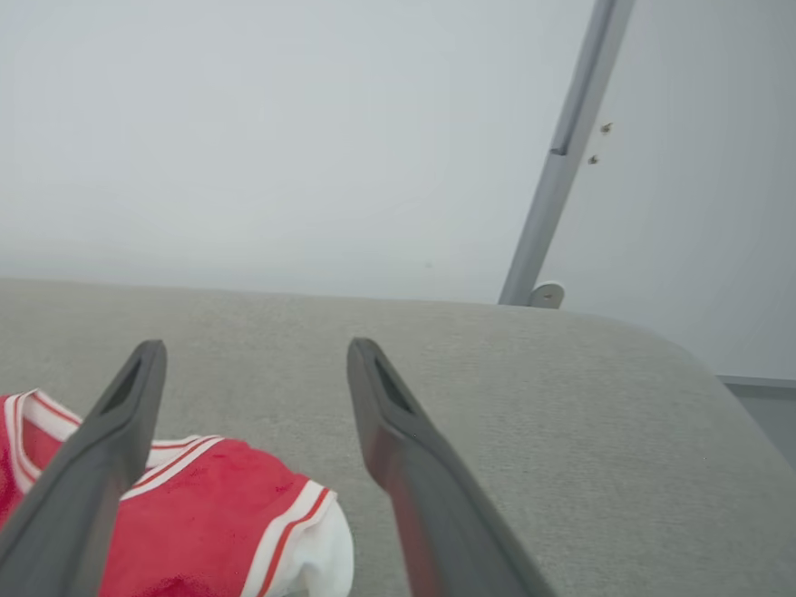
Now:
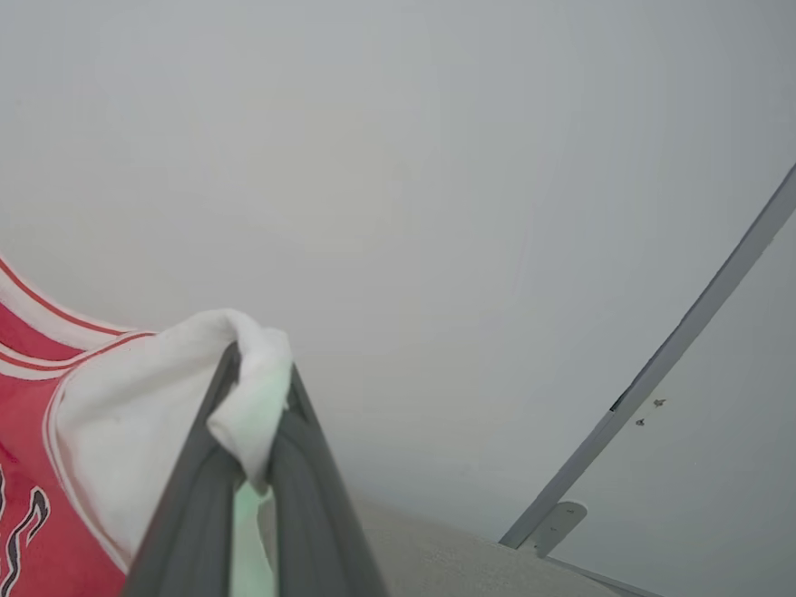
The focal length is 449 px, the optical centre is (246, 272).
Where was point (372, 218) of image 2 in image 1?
out of view
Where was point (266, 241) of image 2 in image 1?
[181, 50]
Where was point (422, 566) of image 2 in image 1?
[414, 329]
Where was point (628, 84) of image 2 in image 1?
out of view
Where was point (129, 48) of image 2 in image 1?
out of view
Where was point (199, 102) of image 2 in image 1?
out of view
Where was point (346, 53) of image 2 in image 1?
out of view
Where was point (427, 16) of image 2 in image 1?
out of view
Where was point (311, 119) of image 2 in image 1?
out of view
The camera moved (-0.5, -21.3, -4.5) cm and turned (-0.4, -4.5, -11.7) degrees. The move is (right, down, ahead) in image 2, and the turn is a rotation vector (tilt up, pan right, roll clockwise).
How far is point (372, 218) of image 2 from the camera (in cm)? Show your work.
Match in image 1: out of view, so can't triangulate
Depth by eye ≈ 47.5 cm
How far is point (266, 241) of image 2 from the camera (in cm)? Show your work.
Match in image 1: (181, 50)
Lens distortion: small
Without the rotation = (181, 50) rotated by (0.4, 4.5, 11.7) degrees = (263, 42)
Parallax in y = 42 - 241 = -199 px
Pixels from centre = 42 - 272 = -230 px
Depth = (focal length · move down - pixels from centre · move ahead) / parallax = (449 · (-21.3) - (-230) · (-4.5)) / (-199) = (-9563.7 - 1035) / (-199) = -10598.7 / (-199) = 53.3 cm
